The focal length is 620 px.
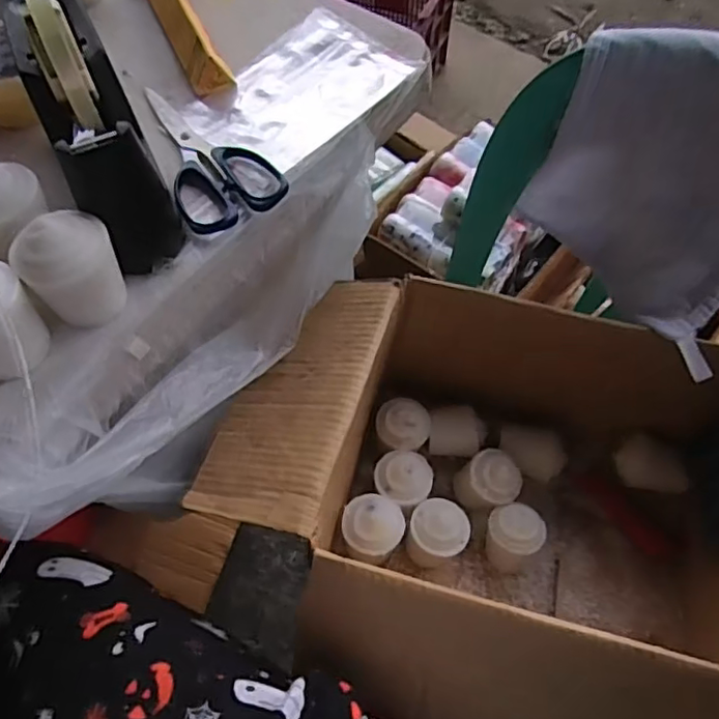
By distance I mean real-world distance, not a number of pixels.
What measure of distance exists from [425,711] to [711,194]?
485mm

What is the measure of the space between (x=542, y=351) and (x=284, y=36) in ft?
1.28

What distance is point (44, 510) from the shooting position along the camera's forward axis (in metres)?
0.39

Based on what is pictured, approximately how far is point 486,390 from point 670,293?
0.676 ft

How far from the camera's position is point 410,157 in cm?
125.4

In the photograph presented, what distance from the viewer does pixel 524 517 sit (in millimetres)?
617

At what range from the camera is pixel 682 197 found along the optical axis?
555mm

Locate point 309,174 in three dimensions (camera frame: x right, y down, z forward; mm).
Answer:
(-40, -147, 495)

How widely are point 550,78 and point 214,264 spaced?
320mm

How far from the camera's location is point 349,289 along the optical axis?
58.8cm

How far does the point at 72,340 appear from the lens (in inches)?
16.19

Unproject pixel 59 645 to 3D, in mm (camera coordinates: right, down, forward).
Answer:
(-216, 206, 448)

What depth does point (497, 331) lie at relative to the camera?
0.64 m

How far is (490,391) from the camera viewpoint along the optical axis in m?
0.68

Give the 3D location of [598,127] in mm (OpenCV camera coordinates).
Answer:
(212, -205, 552)

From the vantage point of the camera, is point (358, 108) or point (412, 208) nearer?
point (358, 108)

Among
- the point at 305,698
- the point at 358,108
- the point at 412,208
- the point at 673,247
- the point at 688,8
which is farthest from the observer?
the point at 688,8

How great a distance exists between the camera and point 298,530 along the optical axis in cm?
44.9

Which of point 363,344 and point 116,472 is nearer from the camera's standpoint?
point 116,472

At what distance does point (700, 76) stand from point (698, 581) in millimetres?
470

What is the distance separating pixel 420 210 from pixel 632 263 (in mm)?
470

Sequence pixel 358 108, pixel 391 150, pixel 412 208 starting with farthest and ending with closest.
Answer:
pixel 391 150 → pixel 412 208 → pixel 358 108

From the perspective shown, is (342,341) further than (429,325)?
No
